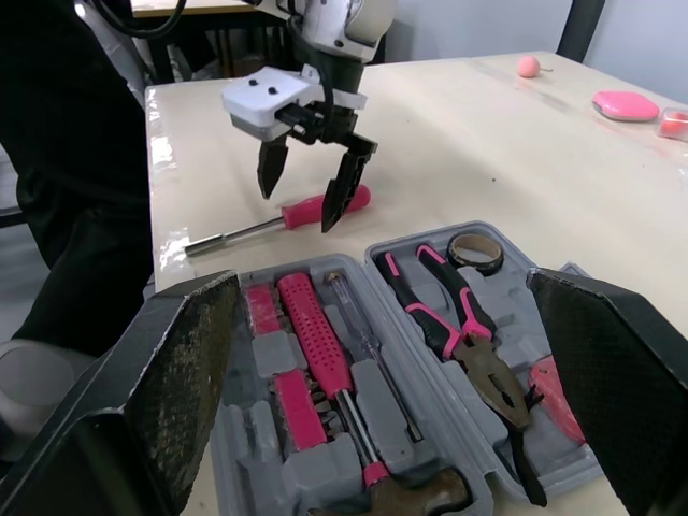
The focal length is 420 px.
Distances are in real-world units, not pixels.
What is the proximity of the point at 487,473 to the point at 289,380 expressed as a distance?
0.114m

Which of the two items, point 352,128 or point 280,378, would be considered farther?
point 352,128

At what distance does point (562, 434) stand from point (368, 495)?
0.373 feet

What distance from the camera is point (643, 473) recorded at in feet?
0.208

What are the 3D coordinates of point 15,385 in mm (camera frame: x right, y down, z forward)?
(-253, 101, 324)

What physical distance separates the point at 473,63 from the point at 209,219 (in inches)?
26.36

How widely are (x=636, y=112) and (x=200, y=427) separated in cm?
73.1

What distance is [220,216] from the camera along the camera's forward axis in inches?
15.50

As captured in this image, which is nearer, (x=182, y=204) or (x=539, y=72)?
(x=182, y=204)

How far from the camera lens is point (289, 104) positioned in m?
0.275

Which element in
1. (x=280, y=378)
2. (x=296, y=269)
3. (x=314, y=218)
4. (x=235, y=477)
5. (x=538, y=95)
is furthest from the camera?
(x=538, y=95)

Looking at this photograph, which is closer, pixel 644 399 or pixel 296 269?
pixel 644 399

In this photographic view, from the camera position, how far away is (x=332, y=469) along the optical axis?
0.675ft

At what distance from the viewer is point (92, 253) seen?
76.9 centimetres

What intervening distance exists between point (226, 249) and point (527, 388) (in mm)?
252

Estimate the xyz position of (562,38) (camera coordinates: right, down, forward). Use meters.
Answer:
(0.494, -0.486, 0.921)

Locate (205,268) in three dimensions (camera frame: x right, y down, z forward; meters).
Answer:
(-0.110, 0.010, 0.340)

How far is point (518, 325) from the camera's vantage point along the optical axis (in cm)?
28.5

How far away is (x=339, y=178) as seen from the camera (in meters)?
0.349

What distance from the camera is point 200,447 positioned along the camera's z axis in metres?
0.073

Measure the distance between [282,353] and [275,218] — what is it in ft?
0.527

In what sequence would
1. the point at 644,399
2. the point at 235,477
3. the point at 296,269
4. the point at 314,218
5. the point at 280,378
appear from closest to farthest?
the point at 644,399, the point at 235,477, the point at 280,378, the point at 296,269, the point at 314,218

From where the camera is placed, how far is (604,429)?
0.072m
